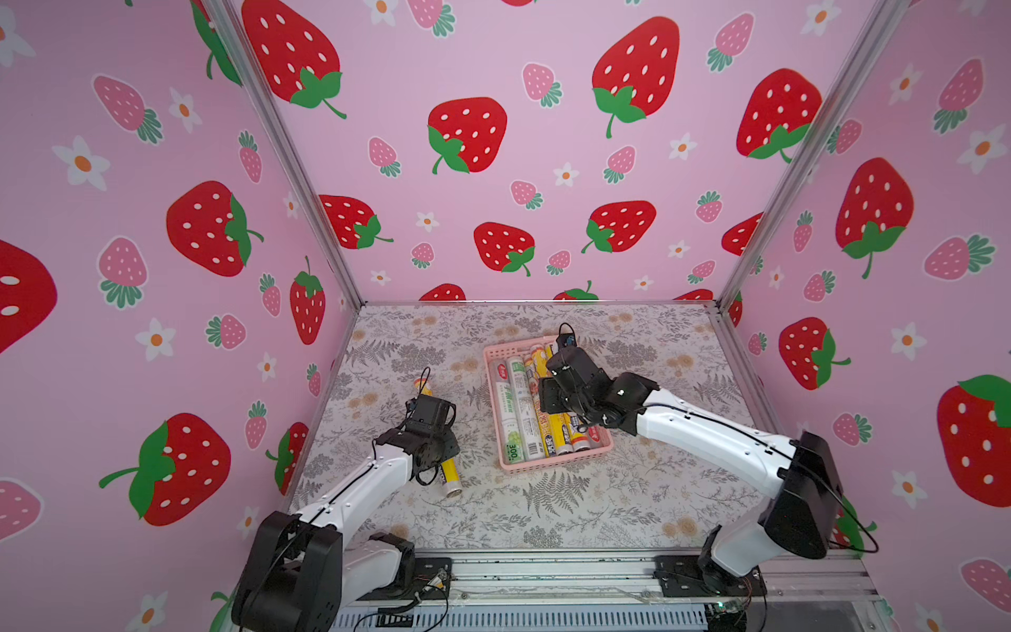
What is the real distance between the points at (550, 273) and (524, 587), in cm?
82.1
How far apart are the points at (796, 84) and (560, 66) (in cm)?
49.8
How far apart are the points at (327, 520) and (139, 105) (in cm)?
65.6
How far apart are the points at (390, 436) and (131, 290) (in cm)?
41.8
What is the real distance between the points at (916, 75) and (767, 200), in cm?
35.3
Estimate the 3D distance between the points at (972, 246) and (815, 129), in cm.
43.4
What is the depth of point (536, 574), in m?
0.770
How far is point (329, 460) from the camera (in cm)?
91.3
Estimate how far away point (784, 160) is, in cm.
93.0
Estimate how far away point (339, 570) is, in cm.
43.4
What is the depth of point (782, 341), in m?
0.998
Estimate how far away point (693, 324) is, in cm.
119.0
